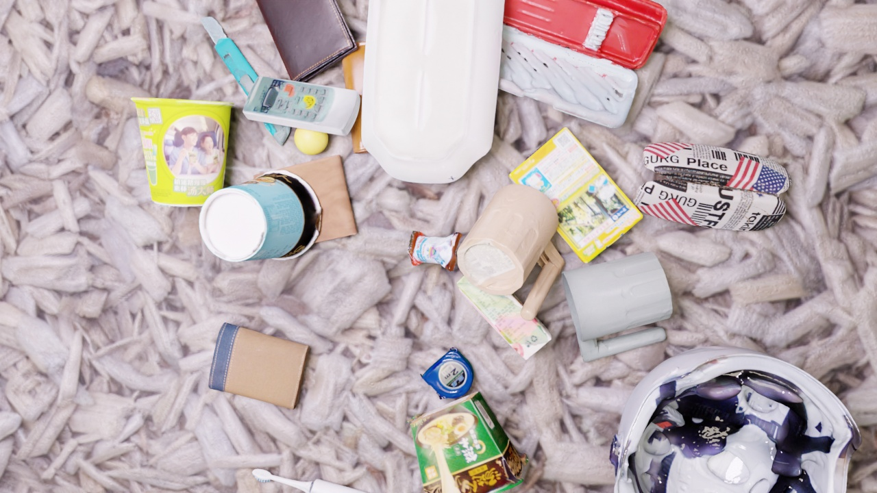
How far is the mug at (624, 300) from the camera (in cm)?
72.7
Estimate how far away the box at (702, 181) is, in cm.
72.0
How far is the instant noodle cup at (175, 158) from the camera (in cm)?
74.8
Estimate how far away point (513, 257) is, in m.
0.664
